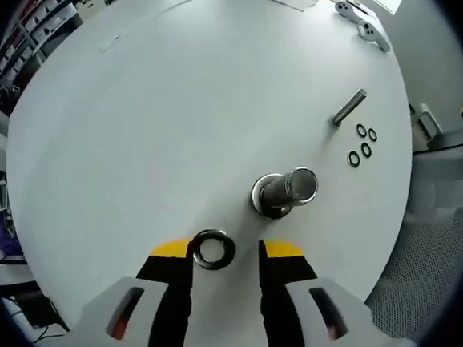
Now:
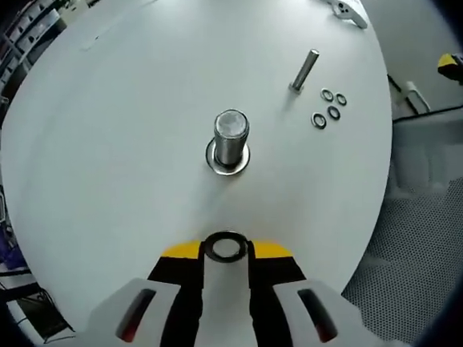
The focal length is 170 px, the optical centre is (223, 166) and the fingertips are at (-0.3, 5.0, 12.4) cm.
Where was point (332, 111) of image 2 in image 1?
[364, 148]
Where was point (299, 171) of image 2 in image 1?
[333, 211]
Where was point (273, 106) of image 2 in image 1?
[309, 139]
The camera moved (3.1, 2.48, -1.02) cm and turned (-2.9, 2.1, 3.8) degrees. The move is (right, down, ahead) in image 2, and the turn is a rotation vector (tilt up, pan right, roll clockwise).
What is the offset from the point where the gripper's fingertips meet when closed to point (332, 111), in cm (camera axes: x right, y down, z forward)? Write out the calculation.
Match in image 1: (364, 148)
Lens distortion: too large to triangulate
Depth: about 16.4 cm
Right of the camera: about 12.9 cm
Down from the camera: about -6.5 cm
Offset = (right, down, depth) - fingertips = (12.9, -6.5, 16.4) - (-0.3, 5.0, 12.4) = (13.2, -11.5, 4.0) cm
Would closing now pinch that exact spot? no
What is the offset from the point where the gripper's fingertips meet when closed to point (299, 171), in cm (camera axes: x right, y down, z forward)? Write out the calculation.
Match in image 1: (333, 211)
Lens distortion: too large to triangulate
Depth: about 14.9 cm
Right of the camera: about 7.2 cm
Down from the camera: about 0.5 cm
Offset = (right, down, depth) - fingertips = (7.2, 0.5, 14.9) - (-0.3, 5.0, 12.4) = (7.5, -4.5, 2.5) cm
Would closing now pinch that exact spot? no
